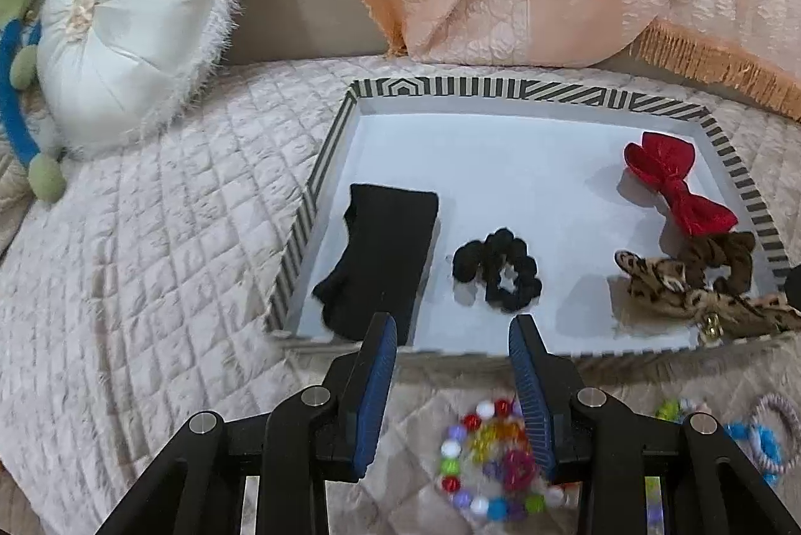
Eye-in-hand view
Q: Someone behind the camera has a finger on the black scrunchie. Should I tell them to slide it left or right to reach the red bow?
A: right
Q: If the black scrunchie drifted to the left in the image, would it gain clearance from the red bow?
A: yes
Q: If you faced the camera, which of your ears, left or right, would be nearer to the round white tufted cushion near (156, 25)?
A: right
